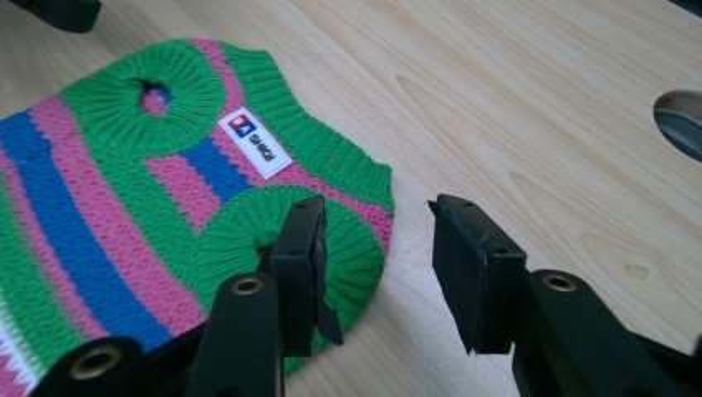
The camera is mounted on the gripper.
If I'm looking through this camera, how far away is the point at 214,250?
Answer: 13.5 cm.
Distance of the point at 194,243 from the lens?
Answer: 13.7 cm.
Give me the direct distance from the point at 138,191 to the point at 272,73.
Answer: 8.4 cm.
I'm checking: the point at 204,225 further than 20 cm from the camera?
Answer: No.
